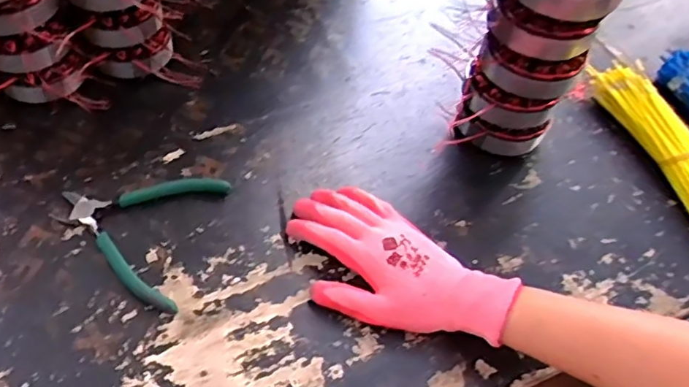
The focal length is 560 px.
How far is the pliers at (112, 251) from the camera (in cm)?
50.0
